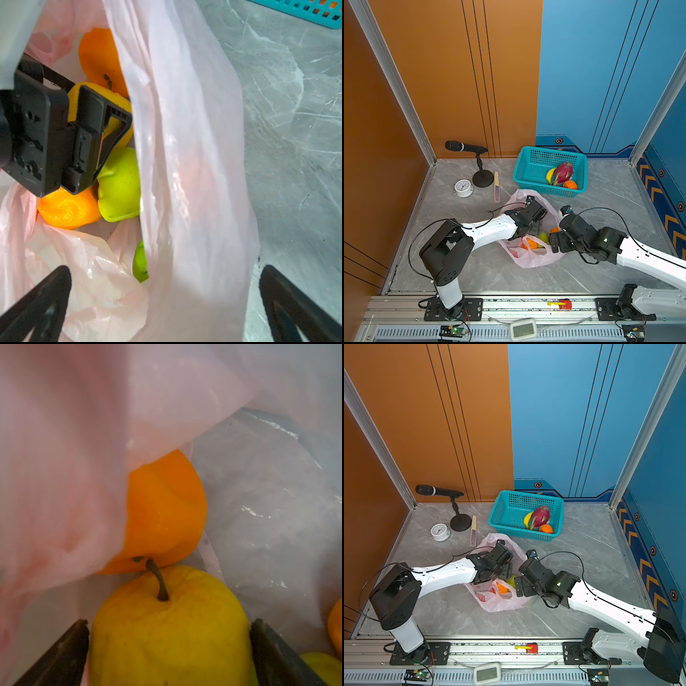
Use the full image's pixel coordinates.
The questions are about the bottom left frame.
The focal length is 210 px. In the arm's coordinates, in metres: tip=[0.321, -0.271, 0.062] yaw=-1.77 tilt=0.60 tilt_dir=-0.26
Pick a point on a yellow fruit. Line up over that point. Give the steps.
Yellow fruit: pixel (170, 659)
Spot straight below the gripper: (168, 633)
Offset right in the picture ≈ 0.000 m
Offset up in the picture ≈ 0.001 m
Picture right, in the arm's axes = (cos(yaw), sin(yaw)) = (cos(-1.77), sin(-1.77)) = (-0.198, -0.980)
Picture up, in the arm's axes = (-sin(yaw), cos(yaw)) = (0.980, -0.198)
Move = offset right × picture right + offset up × picture up = 0.000 × (-0.198, -0.980) + 0.001 × (0.980, -0.198) = (0.001, 0.000) m
Goal = tip + move = (0.321, -0.271) + (0.001, 0.000) = (0.322, -0.271) m
Length of the move = √(0.001² + 0.000²) = 0.001 m
Lined up to begin with (within 0.02 m)? 0.001 < 0.02, so yes
